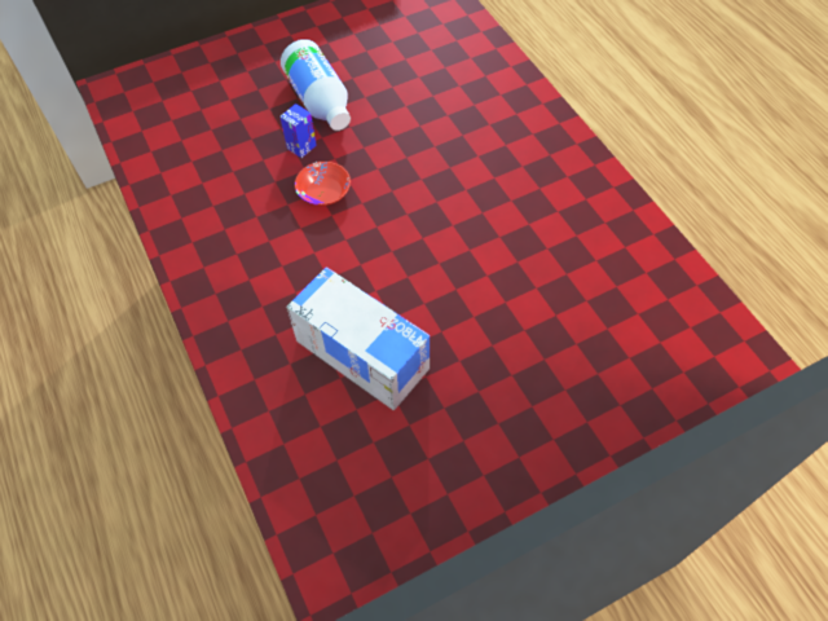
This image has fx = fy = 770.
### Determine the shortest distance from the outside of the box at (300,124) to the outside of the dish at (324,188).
Roughly 3.4 centimeters.

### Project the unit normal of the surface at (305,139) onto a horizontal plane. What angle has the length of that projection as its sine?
Roughly 90 degrees.

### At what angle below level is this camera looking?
Roughly 59 degrees.

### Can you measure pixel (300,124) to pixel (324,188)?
Roughly 8.8 centimeters.

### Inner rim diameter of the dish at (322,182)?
Roughly 7.0 centimeters.

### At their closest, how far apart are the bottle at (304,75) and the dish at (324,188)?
Roughly 5.7 centimeters.

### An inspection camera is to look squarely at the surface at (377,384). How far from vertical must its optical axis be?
Roughly 90 degrees.

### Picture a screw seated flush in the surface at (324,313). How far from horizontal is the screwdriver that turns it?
Roughly 90 degrees.

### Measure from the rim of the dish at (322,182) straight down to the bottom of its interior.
Roughly 1.8 centimeters.

